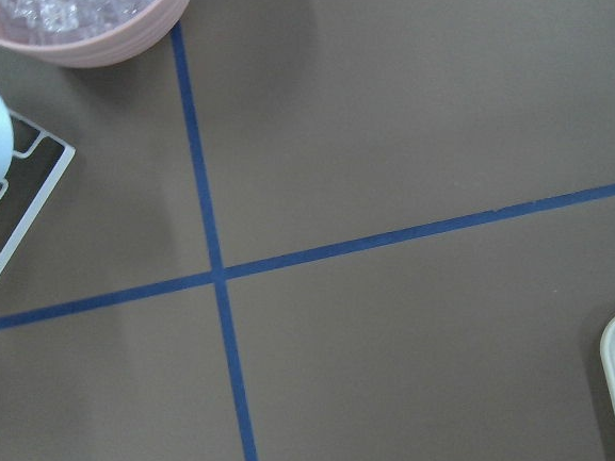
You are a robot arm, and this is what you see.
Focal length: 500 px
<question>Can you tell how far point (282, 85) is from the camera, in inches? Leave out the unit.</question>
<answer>16.5</answer>
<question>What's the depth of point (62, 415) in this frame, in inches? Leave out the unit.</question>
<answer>15.4</answer>
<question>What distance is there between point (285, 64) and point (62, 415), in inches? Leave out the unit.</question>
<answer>13.2</answer>
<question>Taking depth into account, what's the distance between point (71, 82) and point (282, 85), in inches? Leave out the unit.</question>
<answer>6.9</answer>
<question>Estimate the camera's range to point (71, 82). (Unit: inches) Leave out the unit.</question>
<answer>16.5</answer>
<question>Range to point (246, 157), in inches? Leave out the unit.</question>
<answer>16.3</answer>
